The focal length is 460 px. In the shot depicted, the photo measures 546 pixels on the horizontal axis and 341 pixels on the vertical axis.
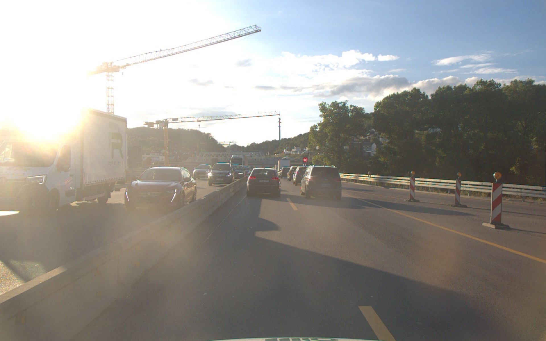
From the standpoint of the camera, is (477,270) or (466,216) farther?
(466,216)

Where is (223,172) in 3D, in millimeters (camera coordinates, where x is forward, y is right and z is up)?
(34198, -3994, -311)

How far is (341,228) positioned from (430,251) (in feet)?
11.2

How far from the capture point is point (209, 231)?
1079 centimetres

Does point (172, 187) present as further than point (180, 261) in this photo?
Yes

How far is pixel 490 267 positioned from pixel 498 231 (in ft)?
15.5

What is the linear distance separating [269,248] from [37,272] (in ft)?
12.7

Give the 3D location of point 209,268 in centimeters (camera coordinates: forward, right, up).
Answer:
(692, -103, -145)

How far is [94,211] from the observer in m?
14.7

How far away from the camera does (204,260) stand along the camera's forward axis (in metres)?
7.47

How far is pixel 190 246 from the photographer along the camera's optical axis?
869 centimetres

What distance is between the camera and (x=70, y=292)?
401 cm

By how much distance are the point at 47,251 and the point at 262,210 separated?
28.0ft

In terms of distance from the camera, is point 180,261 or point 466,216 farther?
point 466,216

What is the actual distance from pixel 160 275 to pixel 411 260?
4.08 m

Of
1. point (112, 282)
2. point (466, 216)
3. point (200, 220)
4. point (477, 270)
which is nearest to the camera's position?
point (112, 282)

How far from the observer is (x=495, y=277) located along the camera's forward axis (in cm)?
648

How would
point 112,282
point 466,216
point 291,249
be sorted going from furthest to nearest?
point 466,216
point 291,249
point 112,282

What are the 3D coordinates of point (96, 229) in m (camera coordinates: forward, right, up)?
(10.93, -4.31, -1.40)

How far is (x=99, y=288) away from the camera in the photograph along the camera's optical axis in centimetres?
468

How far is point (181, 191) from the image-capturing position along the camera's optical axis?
15440mm

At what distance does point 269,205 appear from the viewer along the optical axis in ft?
59.2

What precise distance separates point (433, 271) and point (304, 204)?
38.1 ft
